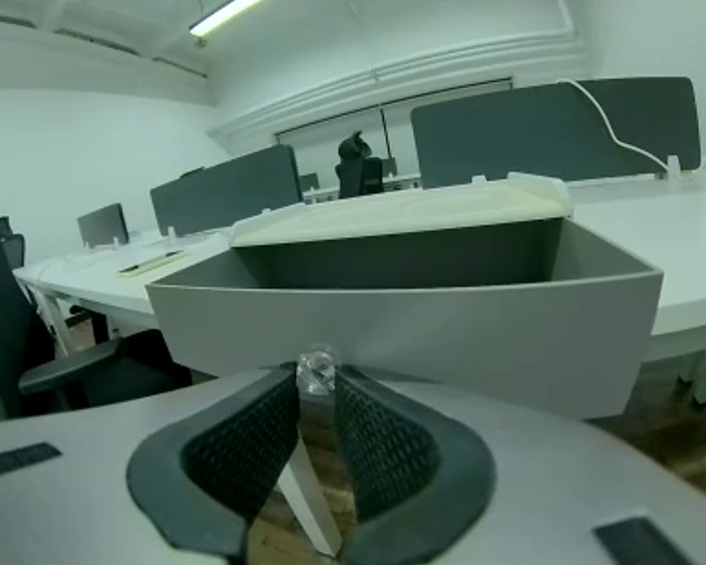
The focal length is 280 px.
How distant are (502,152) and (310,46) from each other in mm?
3813

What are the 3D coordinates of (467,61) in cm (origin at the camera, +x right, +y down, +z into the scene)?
(151.0, -260.0, 256.4)

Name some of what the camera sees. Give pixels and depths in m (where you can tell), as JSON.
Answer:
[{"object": "drawer", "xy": [417, 306], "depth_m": 0.105}, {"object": "small clear knob", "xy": [315, 372]}]

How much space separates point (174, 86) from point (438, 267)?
4.552m

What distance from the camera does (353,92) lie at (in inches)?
124.72

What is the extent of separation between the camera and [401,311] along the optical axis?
10.7cm

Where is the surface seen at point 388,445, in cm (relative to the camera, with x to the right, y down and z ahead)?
(1.2, 5.0, 8.2)

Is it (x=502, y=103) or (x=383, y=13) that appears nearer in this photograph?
(x=502, y=103)

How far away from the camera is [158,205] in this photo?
1.020 metres

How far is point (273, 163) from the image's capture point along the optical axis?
0.782 metres

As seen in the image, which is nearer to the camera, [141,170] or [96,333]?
[96,333]

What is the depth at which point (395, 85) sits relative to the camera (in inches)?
120.82

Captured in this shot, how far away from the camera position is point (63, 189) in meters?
1.679

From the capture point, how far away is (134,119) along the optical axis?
2287mm

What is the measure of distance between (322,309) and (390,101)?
4.333 metres

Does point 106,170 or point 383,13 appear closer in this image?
point 106,170

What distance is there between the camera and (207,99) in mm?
3348

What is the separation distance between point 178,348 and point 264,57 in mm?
4556
